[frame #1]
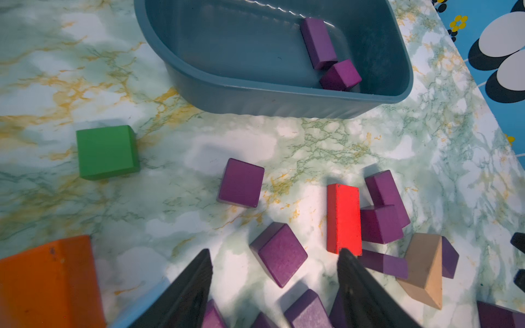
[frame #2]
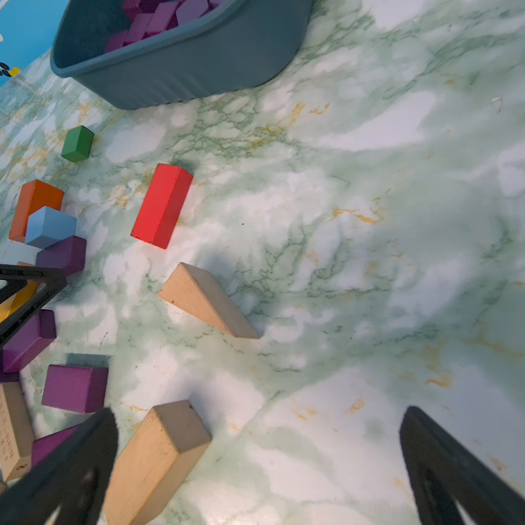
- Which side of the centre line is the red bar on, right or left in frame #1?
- Right.
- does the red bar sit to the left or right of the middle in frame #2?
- Left.
